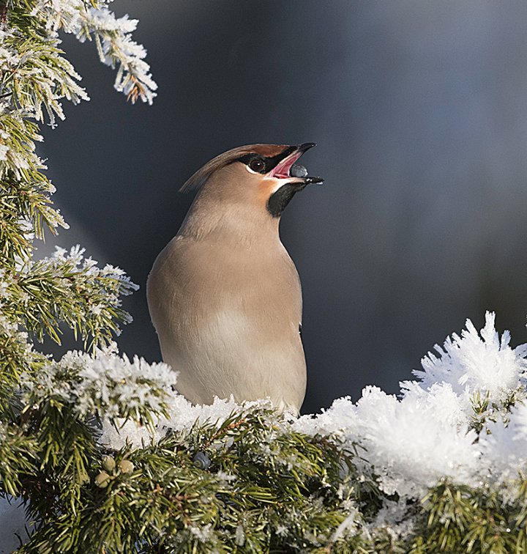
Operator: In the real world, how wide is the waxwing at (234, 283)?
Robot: The width across the waxwing at (234, 283) works out to 2.7 in.
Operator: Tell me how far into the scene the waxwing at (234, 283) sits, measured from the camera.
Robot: Looking through the camera, the waxwing at (234, 283) is about 20.5 in away.
